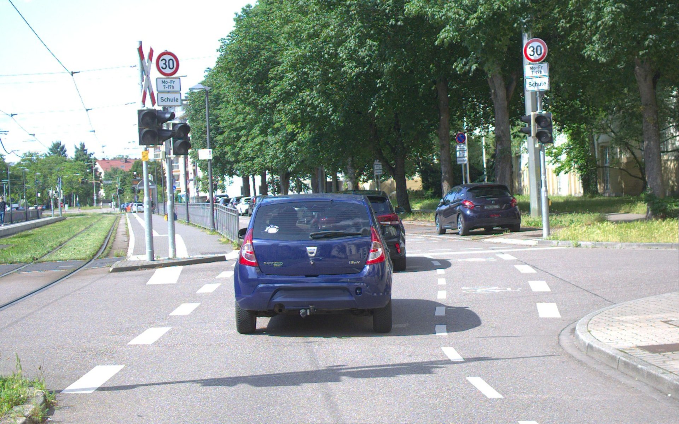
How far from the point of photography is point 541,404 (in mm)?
8832

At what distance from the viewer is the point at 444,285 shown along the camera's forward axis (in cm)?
1871

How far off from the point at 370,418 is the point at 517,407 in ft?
3.68

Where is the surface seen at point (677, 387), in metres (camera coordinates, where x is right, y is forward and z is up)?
(2.57, 9.15, -1.35)

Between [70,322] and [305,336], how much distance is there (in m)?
3.38

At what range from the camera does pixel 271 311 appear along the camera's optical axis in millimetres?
12651

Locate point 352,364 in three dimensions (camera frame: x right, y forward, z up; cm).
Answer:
(13, 1086, -140)

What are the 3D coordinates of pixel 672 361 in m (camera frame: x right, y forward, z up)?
(2.77, 10.01, -1.27)

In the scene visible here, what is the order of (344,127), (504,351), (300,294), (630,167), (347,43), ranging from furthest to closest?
(630,167) → (344,127) → (347,43) → (300,294) → (504,351)

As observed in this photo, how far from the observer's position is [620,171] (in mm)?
77488

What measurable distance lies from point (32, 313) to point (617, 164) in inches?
2588

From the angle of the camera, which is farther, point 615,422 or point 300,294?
point 300,294

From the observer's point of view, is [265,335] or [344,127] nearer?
[265,335]

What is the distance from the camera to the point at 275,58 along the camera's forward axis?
176ft

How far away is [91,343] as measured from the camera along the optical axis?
12577mm

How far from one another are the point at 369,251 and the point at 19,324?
15.4ft

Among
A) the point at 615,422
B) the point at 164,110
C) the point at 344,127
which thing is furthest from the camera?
the point at 344,127

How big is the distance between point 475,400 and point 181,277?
1283cm

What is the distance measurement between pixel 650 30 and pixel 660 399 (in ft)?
63.5

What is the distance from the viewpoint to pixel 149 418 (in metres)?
8.34

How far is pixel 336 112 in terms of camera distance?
50223 mm

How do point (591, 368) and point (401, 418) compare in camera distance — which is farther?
point (591, 368)

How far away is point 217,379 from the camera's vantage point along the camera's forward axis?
1023 centimetres
